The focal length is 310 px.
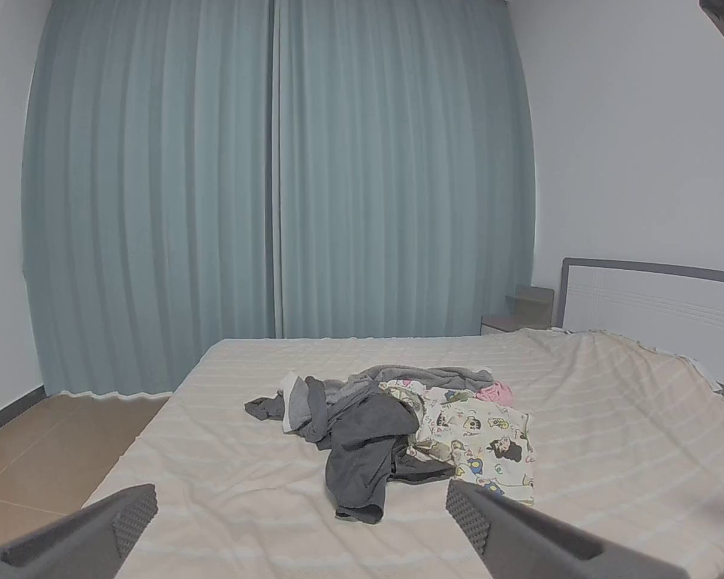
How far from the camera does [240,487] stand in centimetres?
41.9

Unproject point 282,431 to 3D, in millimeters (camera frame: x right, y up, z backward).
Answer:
(-168, -309, -616)

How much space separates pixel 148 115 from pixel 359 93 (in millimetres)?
1191

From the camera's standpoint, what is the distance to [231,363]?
41.30 inches

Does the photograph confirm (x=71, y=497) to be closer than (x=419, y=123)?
Yes

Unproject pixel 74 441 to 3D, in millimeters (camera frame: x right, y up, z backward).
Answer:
(-1351, -697, -955)

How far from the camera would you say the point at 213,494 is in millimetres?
390

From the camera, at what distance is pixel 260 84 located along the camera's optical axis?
1527 mm

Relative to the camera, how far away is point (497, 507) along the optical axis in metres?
0.07

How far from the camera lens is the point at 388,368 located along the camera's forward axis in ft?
2.60

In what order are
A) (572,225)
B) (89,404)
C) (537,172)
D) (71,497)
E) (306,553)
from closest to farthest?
(306,553)
(71,497)
(89,404)
(572,225)
(537,172)

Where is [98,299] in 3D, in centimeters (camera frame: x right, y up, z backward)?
(-149.1, -1.0, -138.1)

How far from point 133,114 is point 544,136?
2.52m

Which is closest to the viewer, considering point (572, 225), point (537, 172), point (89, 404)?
point (89, 404)

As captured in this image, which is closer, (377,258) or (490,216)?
(377,258)

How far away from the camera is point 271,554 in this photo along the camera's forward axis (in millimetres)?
293

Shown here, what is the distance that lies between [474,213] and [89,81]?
249.0 cm

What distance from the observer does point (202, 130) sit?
4.813ft

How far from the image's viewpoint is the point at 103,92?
1.28 metres

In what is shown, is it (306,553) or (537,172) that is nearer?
(306,553)

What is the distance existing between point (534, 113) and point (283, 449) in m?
2.50

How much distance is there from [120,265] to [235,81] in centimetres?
122.5

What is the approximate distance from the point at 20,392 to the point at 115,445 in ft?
2.99
